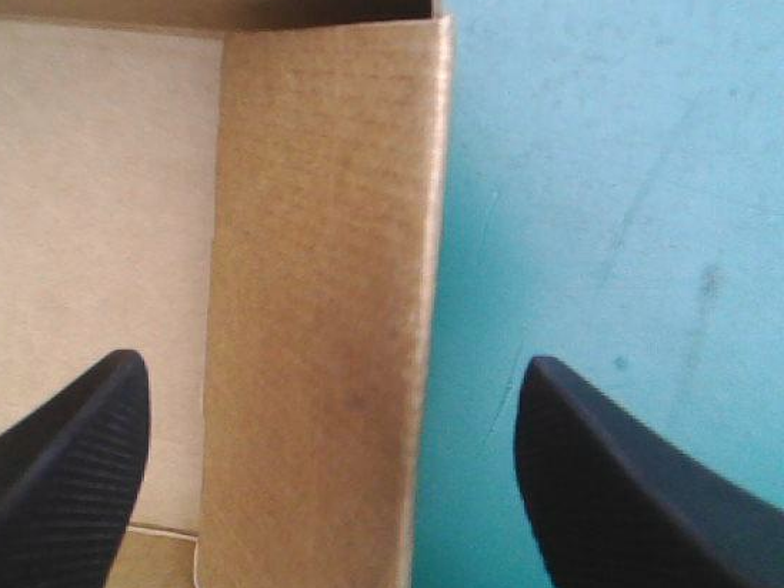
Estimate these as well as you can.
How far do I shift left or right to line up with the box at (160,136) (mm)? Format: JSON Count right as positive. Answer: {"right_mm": -58}
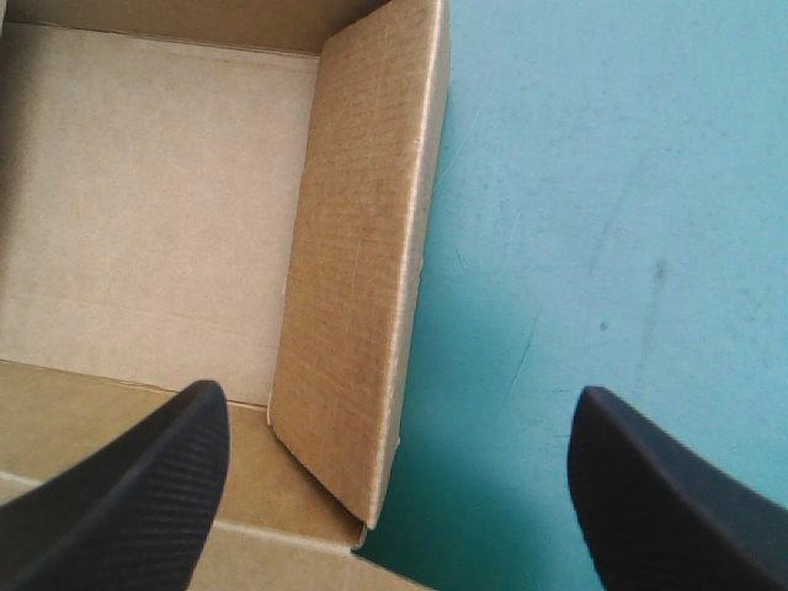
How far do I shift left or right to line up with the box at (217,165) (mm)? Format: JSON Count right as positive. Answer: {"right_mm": -93}
